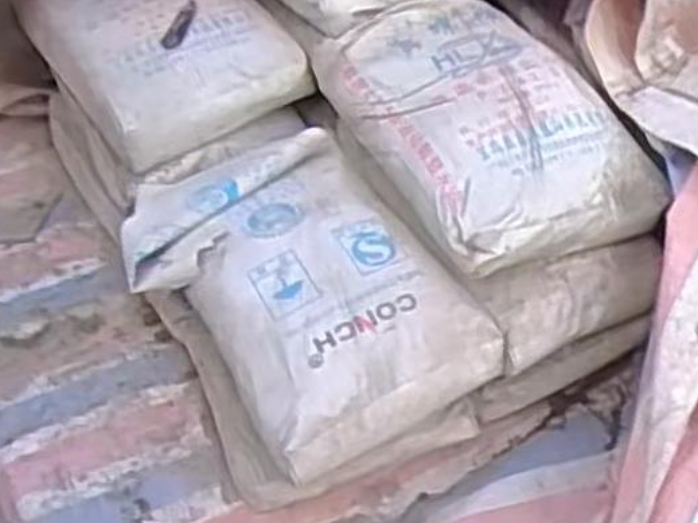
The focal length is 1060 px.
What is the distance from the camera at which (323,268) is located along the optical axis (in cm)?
165.9

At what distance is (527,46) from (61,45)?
82.4 cm

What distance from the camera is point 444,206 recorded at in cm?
164.0

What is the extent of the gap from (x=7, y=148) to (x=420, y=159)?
0.975 m

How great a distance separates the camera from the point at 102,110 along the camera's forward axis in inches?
72.01

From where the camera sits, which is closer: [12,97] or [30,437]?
[30,437]

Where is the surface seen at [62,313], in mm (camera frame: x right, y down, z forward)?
(-518, 95, 1939)

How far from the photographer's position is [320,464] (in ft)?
5.119

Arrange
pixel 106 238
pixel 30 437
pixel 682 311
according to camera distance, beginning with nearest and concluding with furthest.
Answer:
pixel 682 311 < pixel 30 437 < pixel 106 238

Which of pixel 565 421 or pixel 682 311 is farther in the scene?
pixel 565 421

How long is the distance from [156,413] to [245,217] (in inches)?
14.52

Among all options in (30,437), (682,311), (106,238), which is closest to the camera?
(682,311)

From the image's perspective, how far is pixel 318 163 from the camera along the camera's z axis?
1.805 metres

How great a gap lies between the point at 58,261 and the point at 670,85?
3.814 ft

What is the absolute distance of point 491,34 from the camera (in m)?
1.850

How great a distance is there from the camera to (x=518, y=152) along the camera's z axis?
1606 mm

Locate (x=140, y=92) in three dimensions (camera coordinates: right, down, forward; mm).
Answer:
(-353, -288, 1807)

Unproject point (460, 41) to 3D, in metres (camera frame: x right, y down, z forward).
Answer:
(0.192, -0.380, 1.812)

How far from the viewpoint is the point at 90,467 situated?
1.726m

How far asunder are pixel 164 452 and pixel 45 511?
0.201 metres

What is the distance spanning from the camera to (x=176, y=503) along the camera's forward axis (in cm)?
166.6

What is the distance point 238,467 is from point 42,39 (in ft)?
2.903

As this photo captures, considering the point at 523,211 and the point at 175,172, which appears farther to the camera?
the point at 175,172
